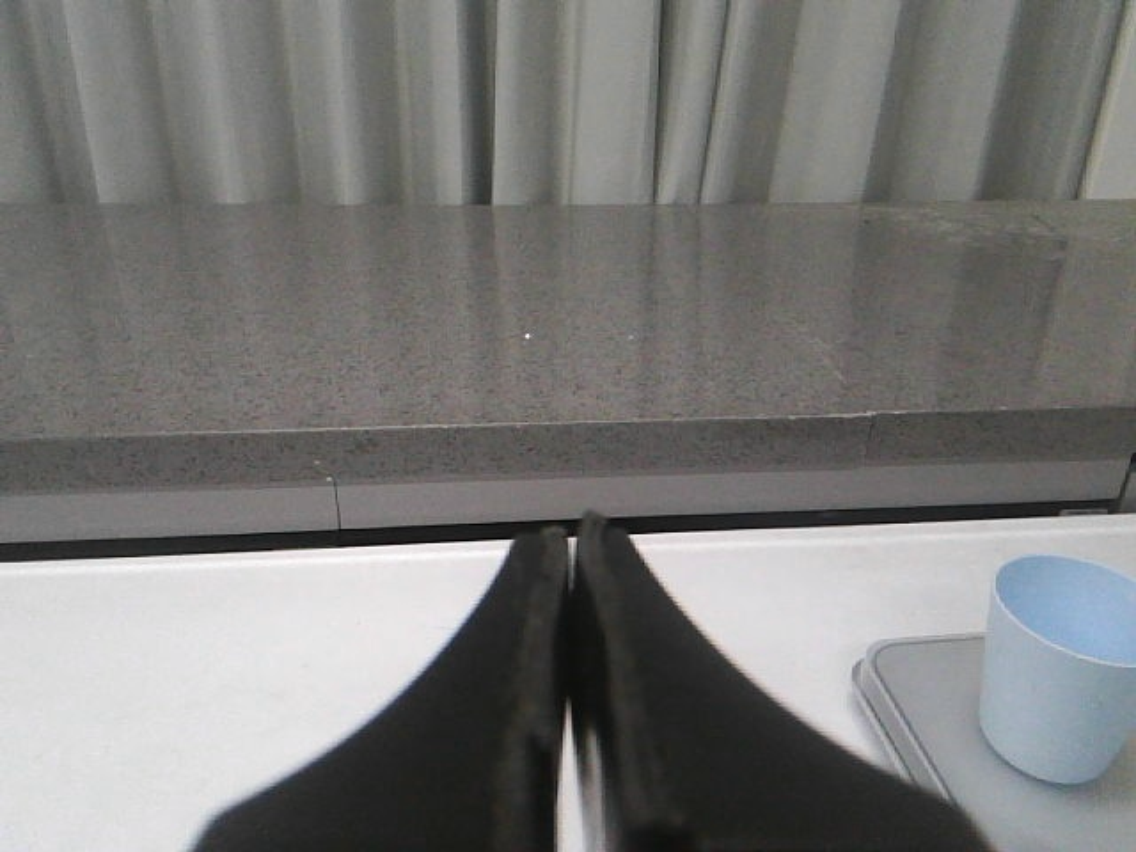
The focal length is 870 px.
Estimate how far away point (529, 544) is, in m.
0.12
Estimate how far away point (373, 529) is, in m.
0.62
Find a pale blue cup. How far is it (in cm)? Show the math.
Pixel: (1058, 661)
Edge pixels: (1057, 556), (1057, 781)
Size in pixels = 781 − 556 = 225 px
Physical size ≈ 10.0 cm
Distance from the camera = focal length × physical size ÷ size in pixels = 870 × 10.0 ÷ 225 = 38.7 cm
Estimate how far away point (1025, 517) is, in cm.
67.0
